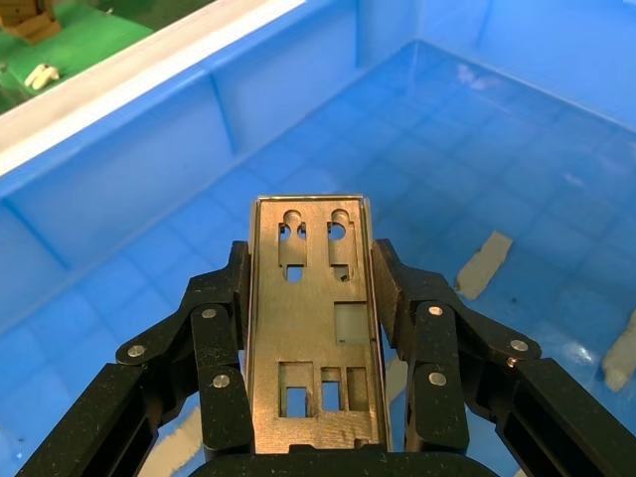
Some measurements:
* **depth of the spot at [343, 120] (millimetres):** 300
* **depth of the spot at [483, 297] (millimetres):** 222
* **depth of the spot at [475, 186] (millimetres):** 263
